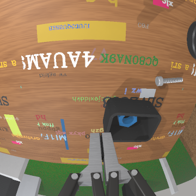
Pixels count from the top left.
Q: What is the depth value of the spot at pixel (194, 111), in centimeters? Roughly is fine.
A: 132
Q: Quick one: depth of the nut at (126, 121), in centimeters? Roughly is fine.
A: 26
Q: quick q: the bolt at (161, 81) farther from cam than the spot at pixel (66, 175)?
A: No.
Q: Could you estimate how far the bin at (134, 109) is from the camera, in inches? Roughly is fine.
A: 8
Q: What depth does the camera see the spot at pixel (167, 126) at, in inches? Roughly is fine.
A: 12
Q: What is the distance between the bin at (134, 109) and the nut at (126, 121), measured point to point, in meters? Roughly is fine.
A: 0.05
